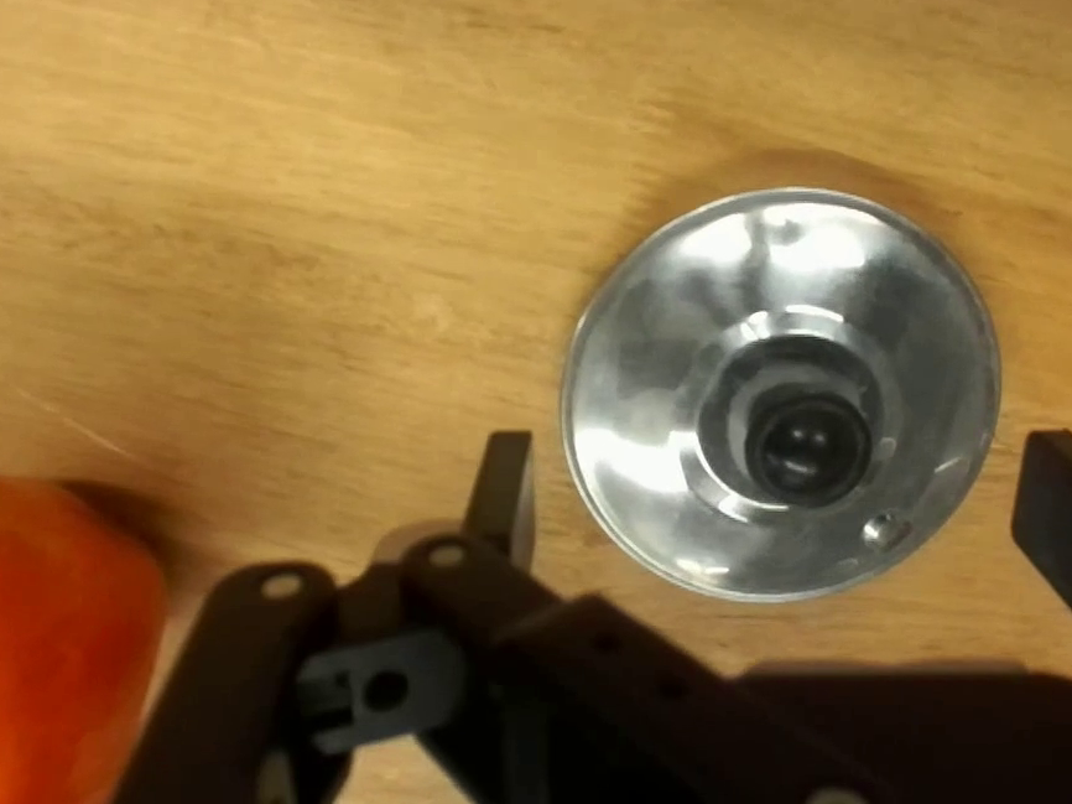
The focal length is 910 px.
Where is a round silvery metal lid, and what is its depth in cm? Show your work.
Location: (784, 378)
Endpoints: (626, 549), (934, 241)
Size in pixels = sqrt((934 - 626)^2 + (549 - 241)^2) = 436 px
True size ≈ 9.6 cm
Depth = focal length * true size / size in pixels = 910 * 9.6 / 436 = 20.0 cm
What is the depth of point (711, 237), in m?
0.19
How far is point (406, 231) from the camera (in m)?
0.20
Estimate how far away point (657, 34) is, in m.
0.18
